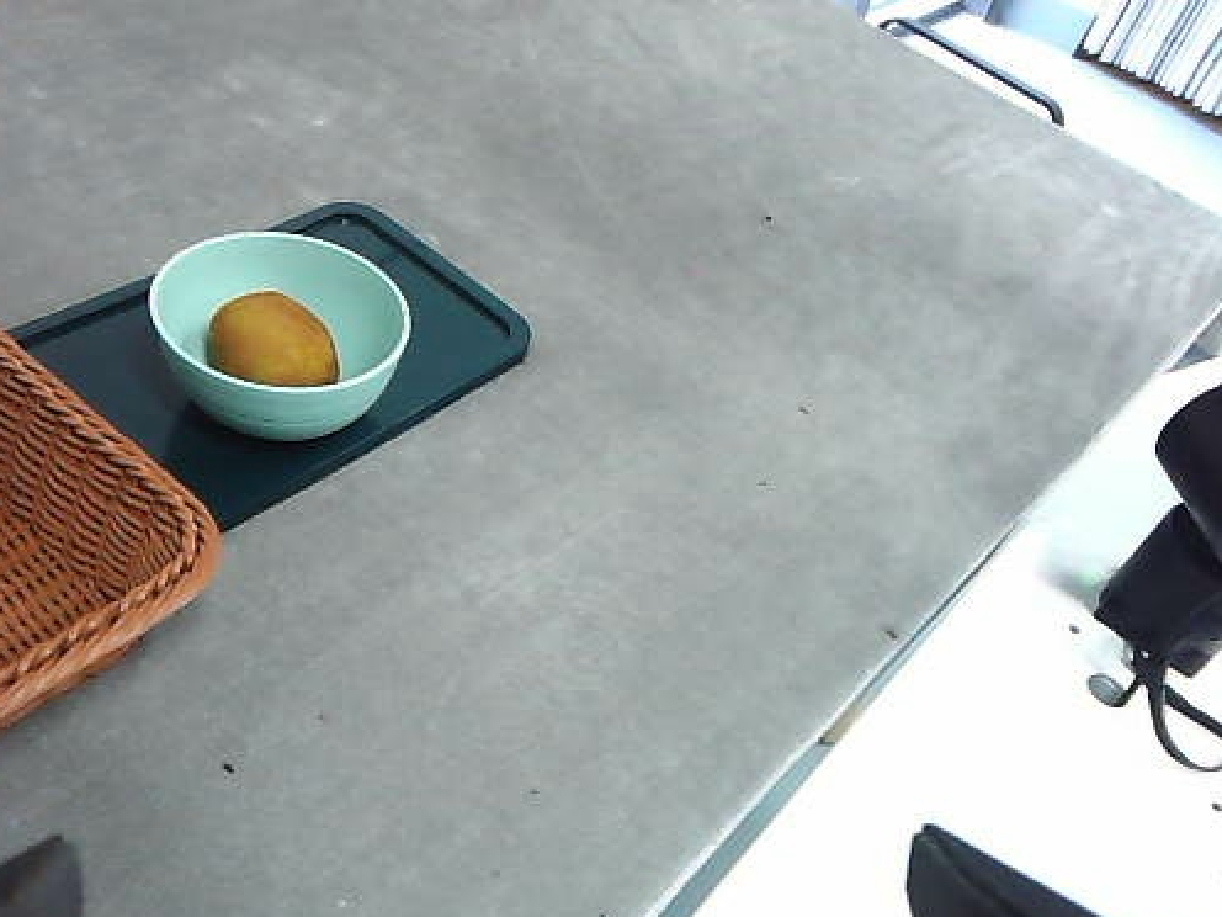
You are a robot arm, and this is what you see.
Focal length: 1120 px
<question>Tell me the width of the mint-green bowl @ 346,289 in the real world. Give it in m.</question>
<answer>0.120 metres.</answer>
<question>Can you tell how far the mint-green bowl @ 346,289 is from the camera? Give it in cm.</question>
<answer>57.1 centimetres.</answer>
